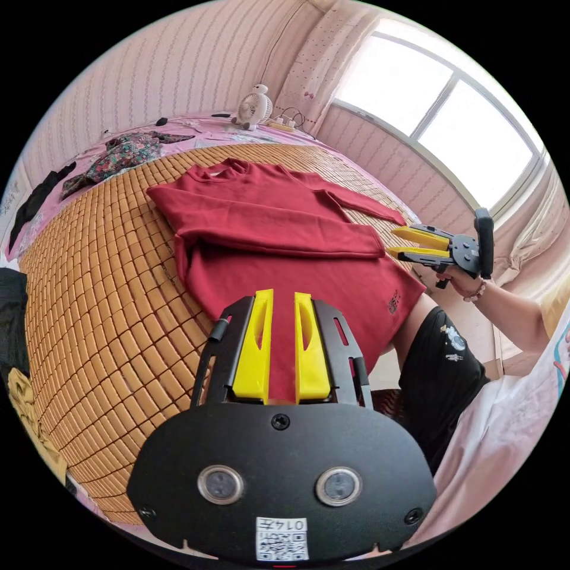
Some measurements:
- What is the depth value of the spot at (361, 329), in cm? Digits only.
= 29.7
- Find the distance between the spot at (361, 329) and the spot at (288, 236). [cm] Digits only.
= 23.9
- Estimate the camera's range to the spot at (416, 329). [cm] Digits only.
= 35.0
